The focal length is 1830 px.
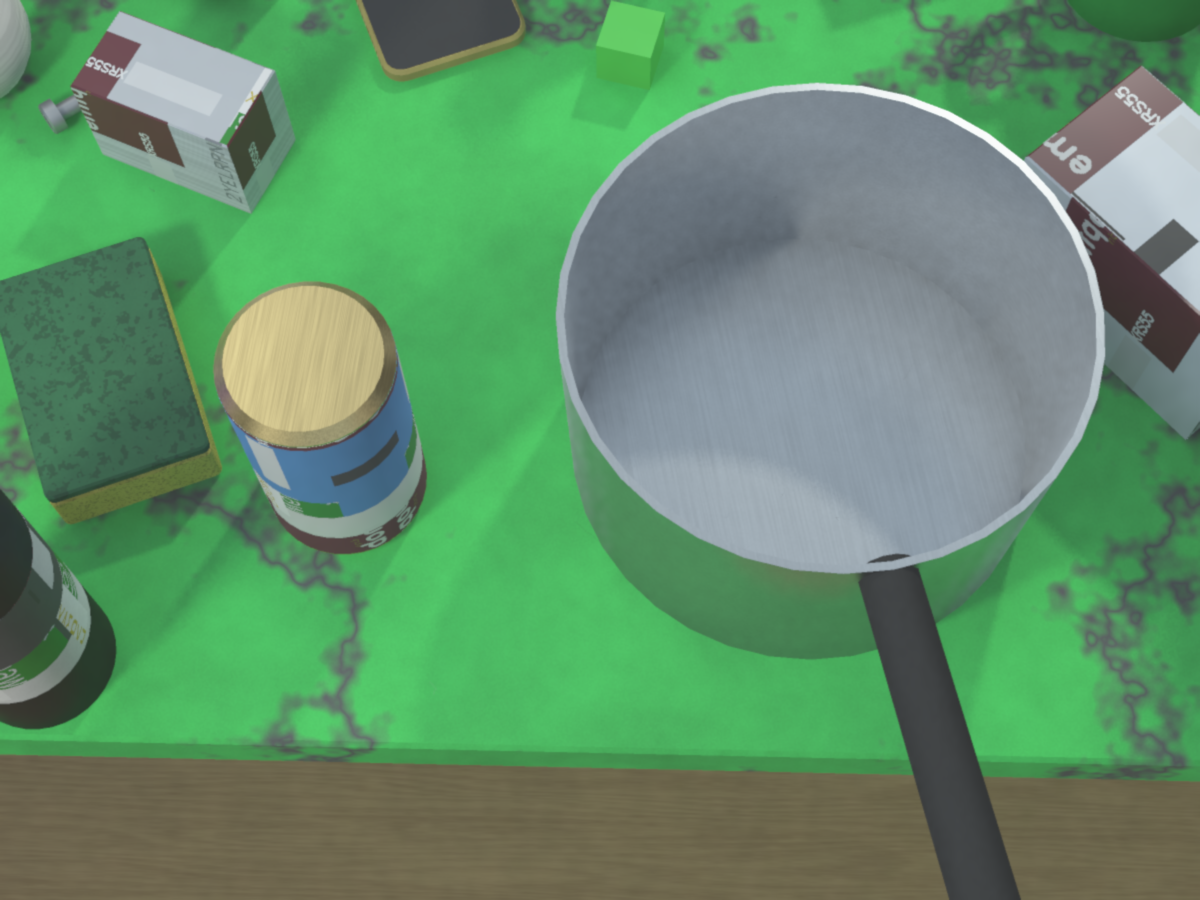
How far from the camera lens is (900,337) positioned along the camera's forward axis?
788 millimetres

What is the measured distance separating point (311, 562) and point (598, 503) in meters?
0.130

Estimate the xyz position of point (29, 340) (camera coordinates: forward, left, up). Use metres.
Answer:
(0.761, 0.237, 0.046)

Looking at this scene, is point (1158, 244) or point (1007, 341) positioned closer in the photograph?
point (1158, 244)

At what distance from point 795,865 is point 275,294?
840mm

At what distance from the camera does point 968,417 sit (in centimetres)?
77.4

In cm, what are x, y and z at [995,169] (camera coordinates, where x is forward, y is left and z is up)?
(70.5, -15.2, 10.8)

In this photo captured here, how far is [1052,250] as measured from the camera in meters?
0.700

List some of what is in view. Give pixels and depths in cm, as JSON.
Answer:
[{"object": "box", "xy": [185, 111], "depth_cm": 77.5}, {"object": "sponge", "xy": [104, 381], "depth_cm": 75.4}]

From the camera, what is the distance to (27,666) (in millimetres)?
667

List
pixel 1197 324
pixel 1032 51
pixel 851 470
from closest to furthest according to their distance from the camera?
pixel 1197 324
pixel 851 470
pixel 1032 51

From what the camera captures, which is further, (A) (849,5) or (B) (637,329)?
(A) (849,5)

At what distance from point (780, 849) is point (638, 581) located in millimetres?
697

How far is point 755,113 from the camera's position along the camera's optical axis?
0.715 meters

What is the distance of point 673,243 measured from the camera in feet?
2.554

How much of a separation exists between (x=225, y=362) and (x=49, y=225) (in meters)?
0.209

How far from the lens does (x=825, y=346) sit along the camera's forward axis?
0.787 metres

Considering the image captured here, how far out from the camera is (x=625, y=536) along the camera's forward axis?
27.57 inches
